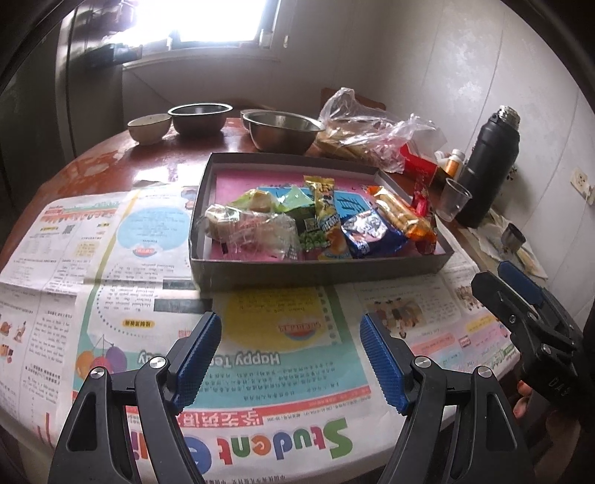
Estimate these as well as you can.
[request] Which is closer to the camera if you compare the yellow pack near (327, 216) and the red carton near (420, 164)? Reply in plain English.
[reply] Of the yellow pack near (327, 216) and the red carton near (420, 164), the shallower in depth is the yellow pack.
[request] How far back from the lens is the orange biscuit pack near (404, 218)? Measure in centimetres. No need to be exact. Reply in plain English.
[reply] Seen from the camera, the orange biscuit pack near (404, 218) lies at a depth of 23 cm.
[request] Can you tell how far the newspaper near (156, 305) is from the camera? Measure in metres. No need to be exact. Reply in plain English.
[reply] From the viewpoint of this photo, the newspaper near (156, 305) is 0.17 m away.
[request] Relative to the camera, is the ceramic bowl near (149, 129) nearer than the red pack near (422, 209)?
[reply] No
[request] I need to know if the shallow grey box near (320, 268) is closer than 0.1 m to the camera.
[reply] No
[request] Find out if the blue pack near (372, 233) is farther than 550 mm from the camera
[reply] No
